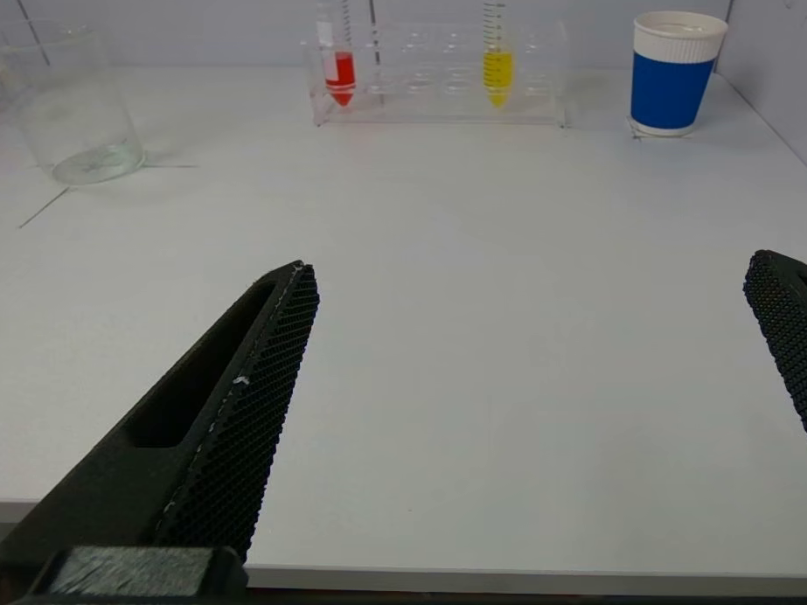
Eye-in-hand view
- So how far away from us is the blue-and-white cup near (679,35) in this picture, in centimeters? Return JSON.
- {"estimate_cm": 45.5}
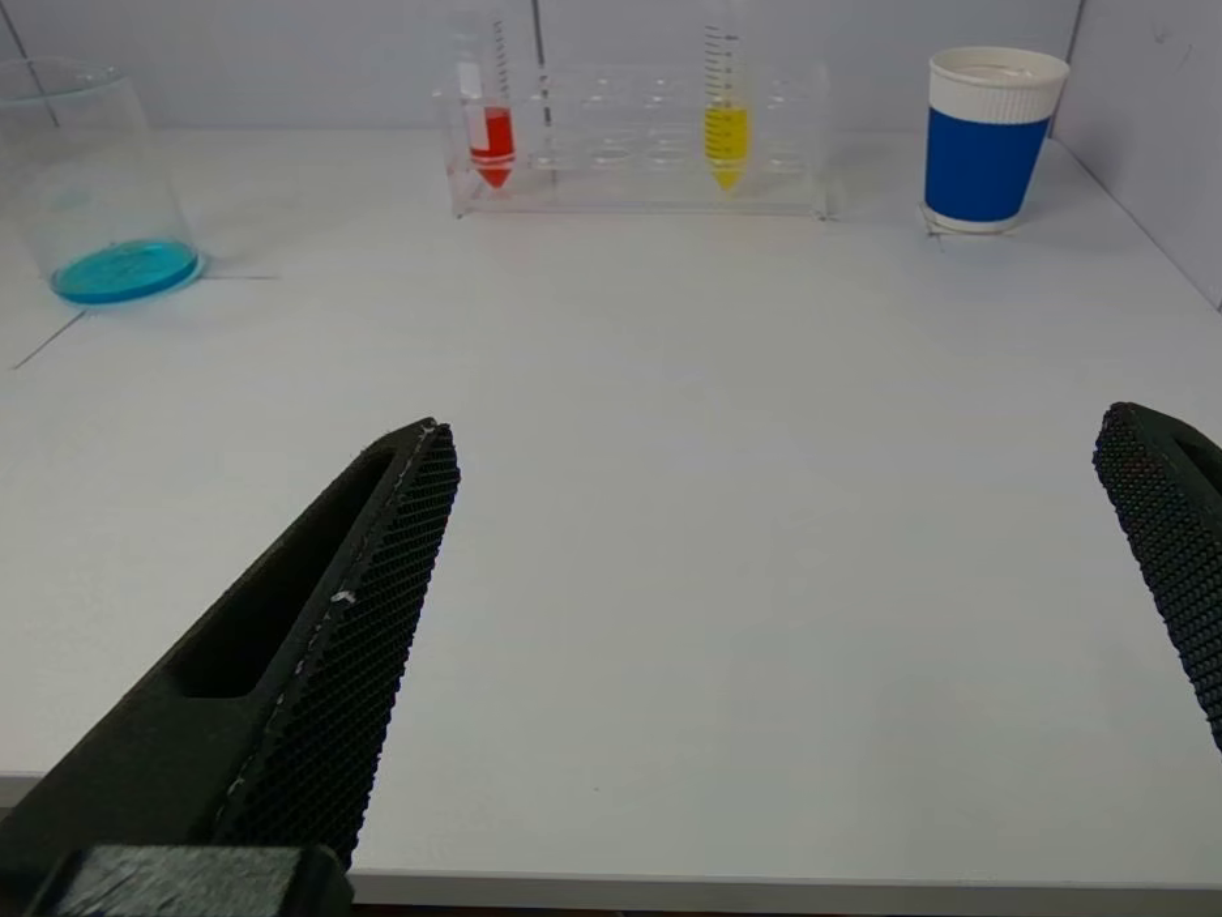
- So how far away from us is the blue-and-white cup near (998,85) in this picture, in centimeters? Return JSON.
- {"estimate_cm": 45.6}
